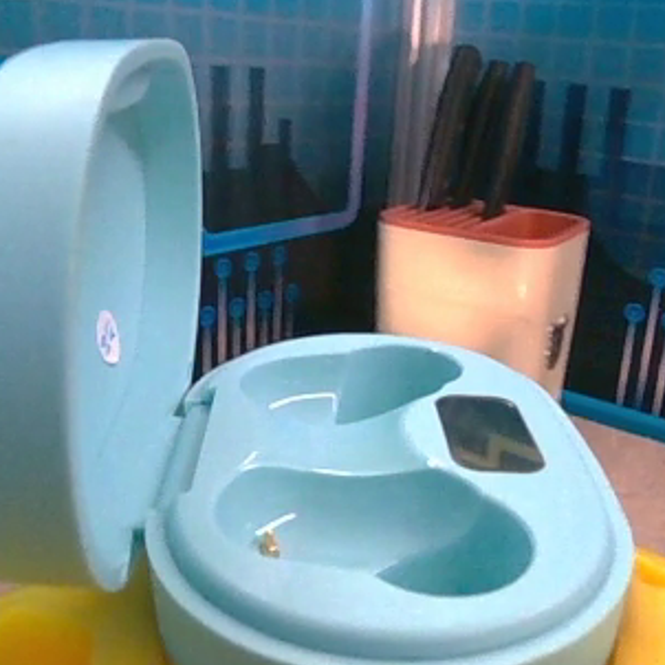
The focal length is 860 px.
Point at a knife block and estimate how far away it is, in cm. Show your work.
Pixel: (492, 287)
Opposite edges: (379, 274), (575, 306)
Apparent size = sqrt((575 - 379)^2 + (306 - 274)^2) = 199 px
True size: about 14.5 cm
Depth = focal length * true size / apparent size = 860 * 14.5 / 199 = 62.7 cm
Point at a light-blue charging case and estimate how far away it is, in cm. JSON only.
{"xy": [379, 529], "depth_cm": 7.0}
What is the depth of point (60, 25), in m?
0.57
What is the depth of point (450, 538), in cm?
6.9
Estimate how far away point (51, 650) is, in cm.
6.8
